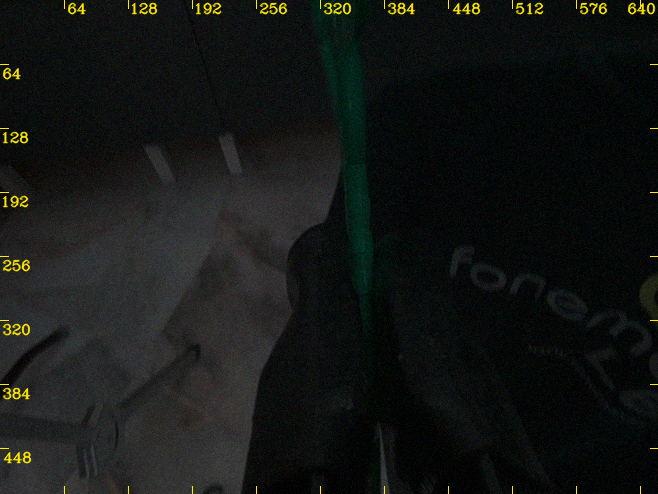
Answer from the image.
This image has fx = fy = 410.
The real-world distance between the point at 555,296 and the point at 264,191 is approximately 90.0 centimeters.
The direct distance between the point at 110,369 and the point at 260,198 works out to 52.5 centimeters.
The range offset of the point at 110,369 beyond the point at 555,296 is 54.6 centimeters.
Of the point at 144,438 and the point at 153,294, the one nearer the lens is the point at 144,438.
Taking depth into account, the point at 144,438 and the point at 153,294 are 30.6 centimeters apart.
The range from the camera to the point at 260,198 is 108.0 centimeters.
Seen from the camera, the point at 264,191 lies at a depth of 109.3 centimeters.
